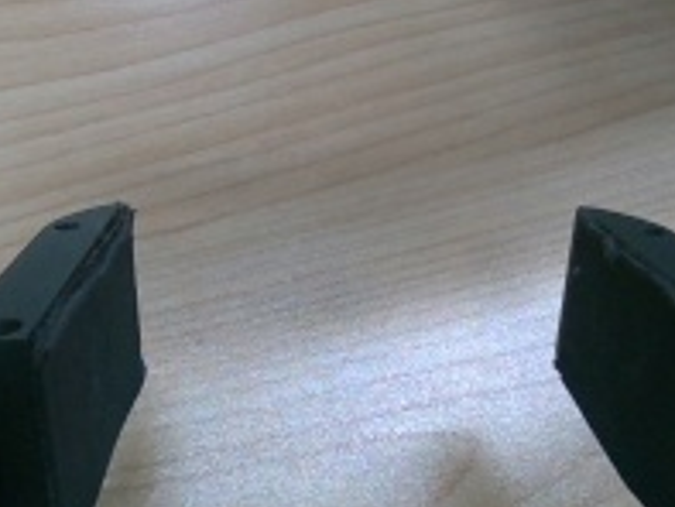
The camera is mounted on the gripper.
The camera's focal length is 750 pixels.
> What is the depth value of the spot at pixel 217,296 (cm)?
approximately 13.0 centimetres
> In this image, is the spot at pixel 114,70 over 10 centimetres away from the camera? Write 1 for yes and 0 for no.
1
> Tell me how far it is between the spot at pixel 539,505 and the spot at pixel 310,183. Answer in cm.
approximately 7.1 centimetres
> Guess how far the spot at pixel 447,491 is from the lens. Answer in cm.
approximately 11.6 centimetres
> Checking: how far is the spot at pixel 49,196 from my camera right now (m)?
approximately 0.137 metres
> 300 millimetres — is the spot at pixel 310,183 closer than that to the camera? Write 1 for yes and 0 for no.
1
